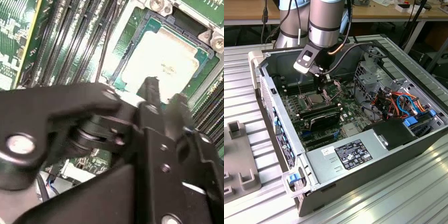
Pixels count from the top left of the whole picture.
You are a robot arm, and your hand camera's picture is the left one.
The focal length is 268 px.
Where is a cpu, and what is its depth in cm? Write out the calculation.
Location: (164, 59)
Edges: (134, 50), (186, 85)
Size in pixels = √((186 − 134)² + (85 − 50)²) = 63 px
True size ≈ 4.3 cm
Distance = focal length × true size / size in pixels = 268 × 4.3 / 63 = 18.3 cm
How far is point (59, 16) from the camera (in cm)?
16.5
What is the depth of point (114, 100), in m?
0.11
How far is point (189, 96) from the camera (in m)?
0.20
